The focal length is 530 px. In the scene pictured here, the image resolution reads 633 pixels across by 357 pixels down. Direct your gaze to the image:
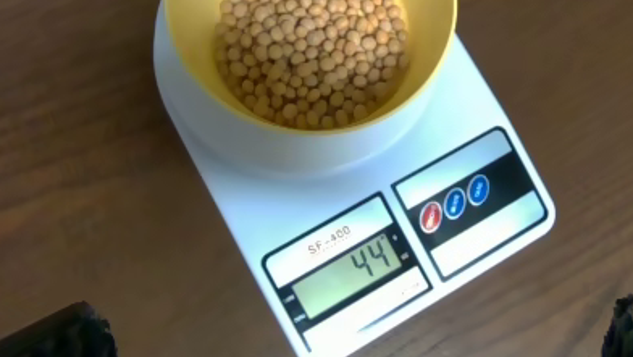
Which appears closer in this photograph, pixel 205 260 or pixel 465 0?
pixel 205 260

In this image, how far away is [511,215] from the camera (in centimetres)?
26.3

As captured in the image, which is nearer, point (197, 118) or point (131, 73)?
point (197, 118)

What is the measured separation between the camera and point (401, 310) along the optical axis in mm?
257

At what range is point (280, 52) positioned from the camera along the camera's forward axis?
0.240m

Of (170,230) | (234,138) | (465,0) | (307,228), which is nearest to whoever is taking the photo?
(234,138)

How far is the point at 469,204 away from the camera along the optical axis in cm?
26.2

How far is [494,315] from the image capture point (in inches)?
10.69

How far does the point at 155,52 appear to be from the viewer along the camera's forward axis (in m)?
0.256

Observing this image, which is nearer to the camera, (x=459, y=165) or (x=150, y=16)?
(x=459, y=165)

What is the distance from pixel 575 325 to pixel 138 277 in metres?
0.229

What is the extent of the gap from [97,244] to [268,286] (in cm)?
9.2

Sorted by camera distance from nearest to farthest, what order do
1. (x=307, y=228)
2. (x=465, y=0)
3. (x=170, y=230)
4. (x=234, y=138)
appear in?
(x=234, y=138) < (x=307, y=228) < (x=170, y=230) < (x=465, y=0)

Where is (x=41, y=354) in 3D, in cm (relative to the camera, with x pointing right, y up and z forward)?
(-4.1, -2.7, 8.4)

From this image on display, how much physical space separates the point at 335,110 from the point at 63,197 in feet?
0.488

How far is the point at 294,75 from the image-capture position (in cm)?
24.0

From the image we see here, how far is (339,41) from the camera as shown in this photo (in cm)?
24.4

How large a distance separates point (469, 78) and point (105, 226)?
0.203 metres

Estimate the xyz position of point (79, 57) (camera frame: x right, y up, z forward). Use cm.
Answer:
(-12.8, 6.6, 29.2)

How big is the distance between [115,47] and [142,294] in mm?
133

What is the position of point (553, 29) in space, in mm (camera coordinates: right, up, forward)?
(141, 89, 298)

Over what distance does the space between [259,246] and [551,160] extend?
168 mm

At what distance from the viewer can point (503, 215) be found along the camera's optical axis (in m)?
0.263
